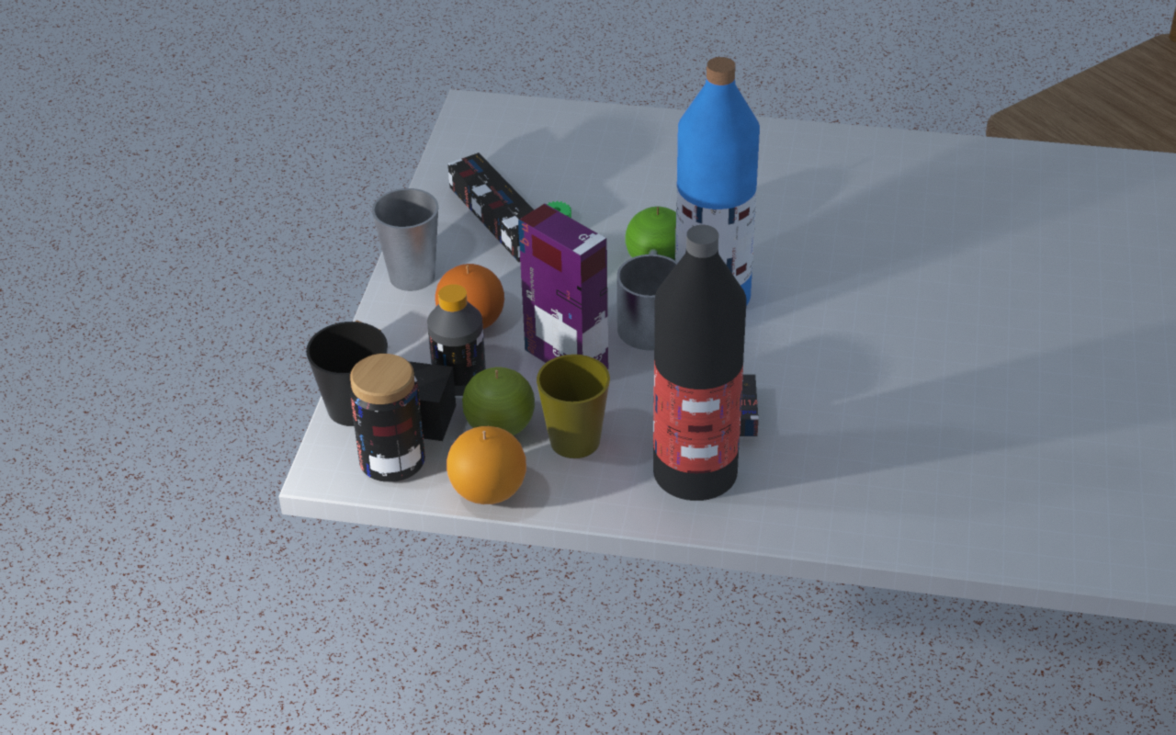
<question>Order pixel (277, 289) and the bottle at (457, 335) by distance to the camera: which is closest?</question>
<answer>bottle at (457, 335)</answer>
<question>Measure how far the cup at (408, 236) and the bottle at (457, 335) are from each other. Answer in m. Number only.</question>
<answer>0.18</answer>
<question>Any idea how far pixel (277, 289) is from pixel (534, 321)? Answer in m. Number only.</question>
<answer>1.22</answer>
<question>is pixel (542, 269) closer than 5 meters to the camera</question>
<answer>Yep</answer>
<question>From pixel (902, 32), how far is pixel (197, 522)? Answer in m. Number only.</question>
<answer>1.79</answer>
